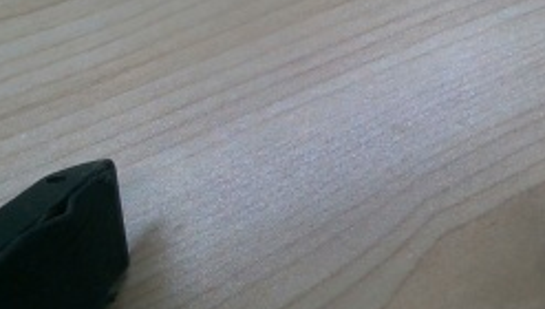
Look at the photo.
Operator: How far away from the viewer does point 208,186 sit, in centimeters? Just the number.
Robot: 10.6
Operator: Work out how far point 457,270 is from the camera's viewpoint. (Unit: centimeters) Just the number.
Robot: 9.4
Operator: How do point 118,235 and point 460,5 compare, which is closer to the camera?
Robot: point 118,235
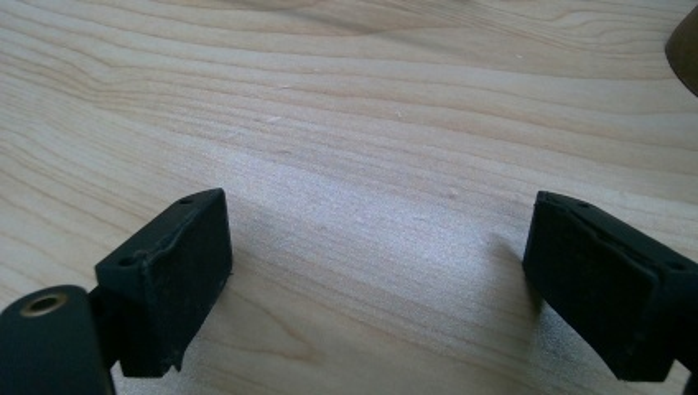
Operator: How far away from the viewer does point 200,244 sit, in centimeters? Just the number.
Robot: 7.5
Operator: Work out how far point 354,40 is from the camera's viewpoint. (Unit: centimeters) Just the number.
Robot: 14.0
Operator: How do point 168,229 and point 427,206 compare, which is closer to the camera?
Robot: point 168,229
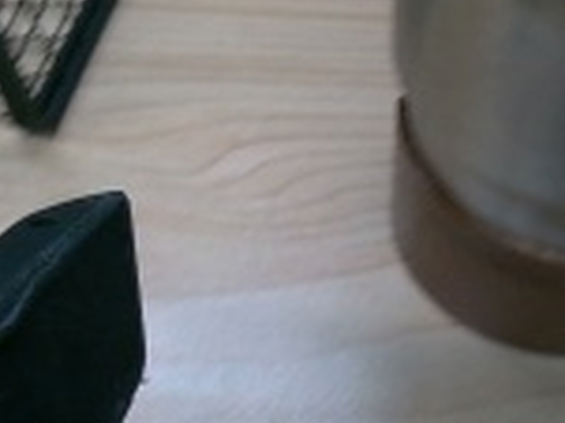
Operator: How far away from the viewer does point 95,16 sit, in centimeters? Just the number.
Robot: 21.4
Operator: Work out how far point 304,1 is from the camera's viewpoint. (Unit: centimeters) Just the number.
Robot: 21.6
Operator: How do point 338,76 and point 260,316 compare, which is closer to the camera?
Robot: point 260,316
